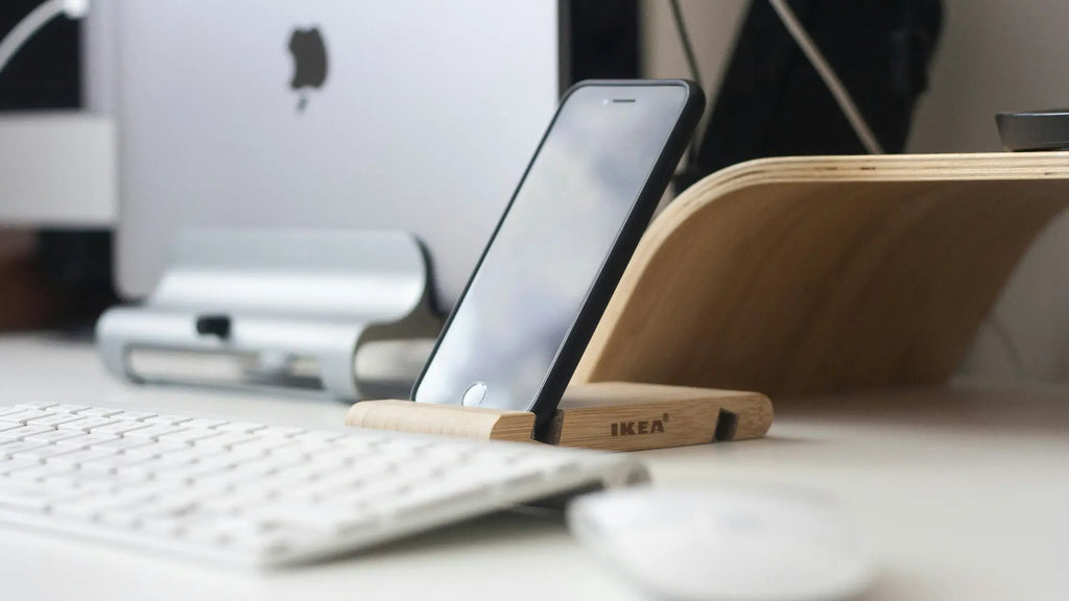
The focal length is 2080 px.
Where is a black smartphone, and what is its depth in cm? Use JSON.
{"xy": [563, 247], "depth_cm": 75.8}
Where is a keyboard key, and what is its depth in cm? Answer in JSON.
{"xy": [80, 457], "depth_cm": 63.5}
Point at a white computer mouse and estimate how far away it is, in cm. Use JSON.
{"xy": [723, 544], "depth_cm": 50.3}
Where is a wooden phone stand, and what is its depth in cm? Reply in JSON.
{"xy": [589, 417], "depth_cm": 72.4}
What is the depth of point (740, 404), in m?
0.77
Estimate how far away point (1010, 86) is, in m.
1.01
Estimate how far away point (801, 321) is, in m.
0.90
